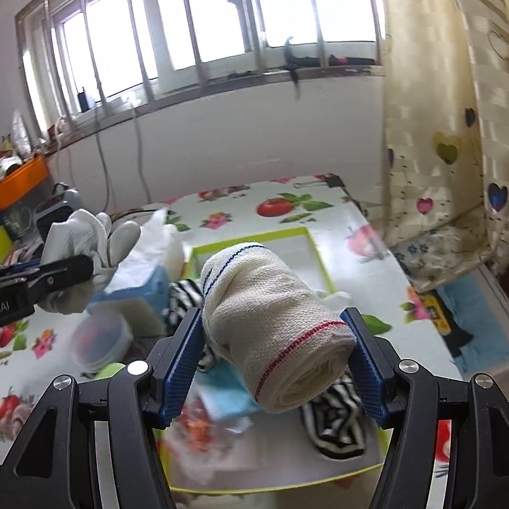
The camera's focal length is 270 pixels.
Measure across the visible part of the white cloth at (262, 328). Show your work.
Physical size ≈ 4.2 cm
Edge pixels: (230, 361), (305, 286)
Size in pixels = √((305 - 230)² + (361 - 286)²) = 106 px
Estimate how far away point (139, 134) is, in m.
0.599
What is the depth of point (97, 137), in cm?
59.7
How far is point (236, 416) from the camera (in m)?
0.156
